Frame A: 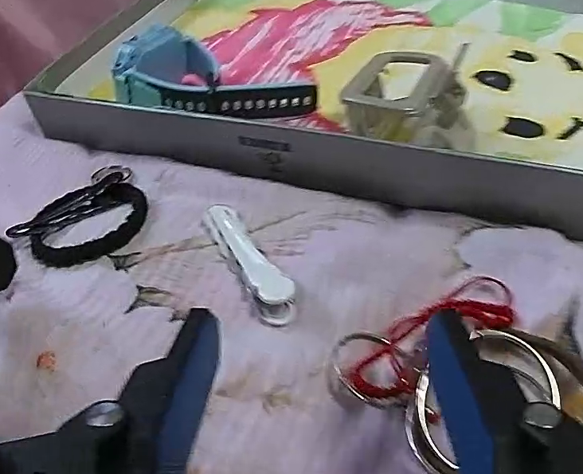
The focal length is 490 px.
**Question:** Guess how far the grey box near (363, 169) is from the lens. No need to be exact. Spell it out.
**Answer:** Eighteen centimetres.

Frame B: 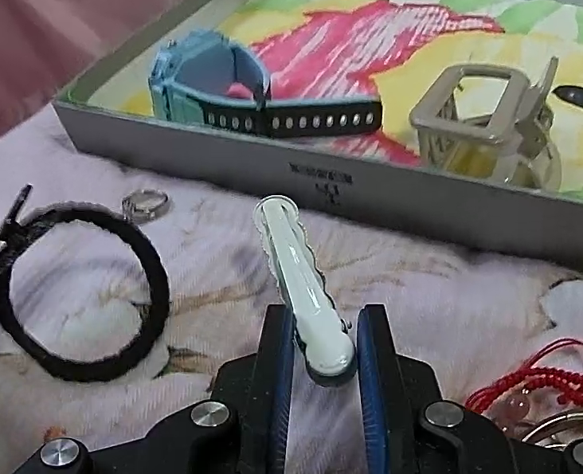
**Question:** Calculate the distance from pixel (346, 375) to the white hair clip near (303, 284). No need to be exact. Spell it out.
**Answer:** Three centimetres.

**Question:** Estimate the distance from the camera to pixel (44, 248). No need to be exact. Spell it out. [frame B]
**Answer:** Eighteen centimetres.

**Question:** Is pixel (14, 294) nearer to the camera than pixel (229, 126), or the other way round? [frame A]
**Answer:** Pixel (14, 294).

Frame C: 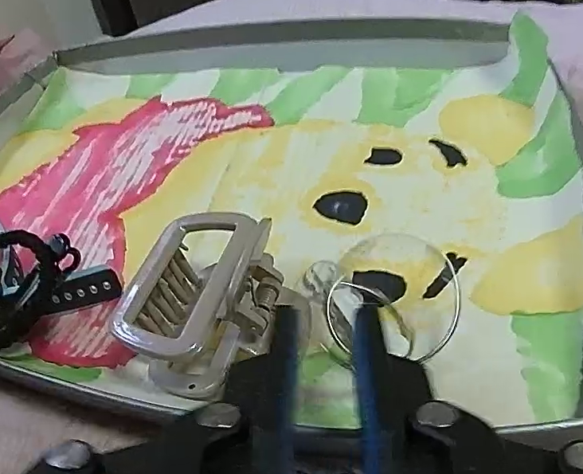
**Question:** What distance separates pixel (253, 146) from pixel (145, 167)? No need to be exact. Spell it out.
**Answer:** Six centimetres.

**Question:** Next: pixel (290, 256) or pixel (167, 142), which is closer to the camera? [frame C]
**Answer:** Pixel (290, 256).

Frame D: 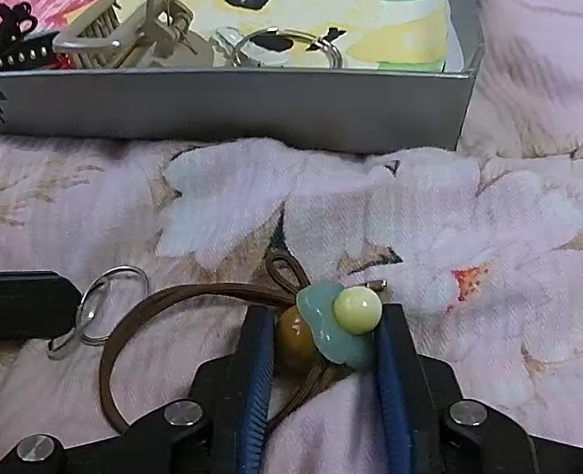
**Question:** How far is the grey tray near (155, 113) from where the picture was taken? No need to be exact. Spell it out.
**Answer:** Sixteen centimetres.

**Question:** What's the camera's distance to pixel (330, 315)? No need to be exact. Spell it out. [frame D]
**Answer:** Eleven centimetres.

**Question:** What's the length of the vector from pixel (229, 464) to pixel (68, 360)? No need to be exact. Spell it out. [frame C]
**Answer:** Twelve centimetres.

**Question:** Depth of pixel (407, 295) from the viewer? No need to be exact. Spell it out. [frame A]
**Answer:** Sixteen centimetres.

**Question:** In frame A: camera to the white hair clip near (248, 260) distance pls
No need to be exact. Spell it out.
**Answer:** Seventeen centimetres.

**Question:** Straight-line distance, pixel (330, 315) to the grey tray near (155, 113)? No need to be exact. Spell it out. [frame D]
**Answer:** Nine centimetres.

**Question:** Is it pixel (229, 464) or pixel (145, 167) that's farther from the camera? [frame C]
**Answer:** Pixel (145, 167).

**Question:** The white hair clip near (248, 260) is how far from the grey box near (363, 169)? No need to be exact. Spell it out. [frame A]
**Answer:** Five centimetres.

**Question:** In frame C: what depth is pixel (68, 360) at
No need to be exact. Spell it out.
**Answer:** Seventeen centimetres.

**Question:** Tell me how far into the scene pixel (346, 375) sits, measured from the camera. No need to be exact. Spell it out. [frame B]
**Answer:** Eleven centimetres.

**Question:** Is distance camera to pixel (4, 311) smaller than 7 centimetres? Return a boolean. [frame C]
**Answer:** False

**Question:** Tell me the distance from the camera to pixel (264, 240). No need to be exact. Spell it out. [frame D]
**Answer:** Thirteen centimetres.

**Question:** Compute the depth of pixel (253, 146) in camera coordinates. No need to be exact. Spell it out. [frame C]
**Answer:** Twenty-five centimetres.

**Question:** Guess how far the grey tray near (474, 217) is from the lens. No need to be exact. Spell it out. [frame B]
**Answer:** Fifteen centimetres.

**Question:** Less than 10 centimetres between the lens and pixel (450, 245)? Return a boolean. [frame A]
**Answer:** False

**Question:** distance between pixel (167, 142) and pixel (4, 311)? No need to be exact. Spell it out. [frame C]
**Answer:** Fourteen centimetres.

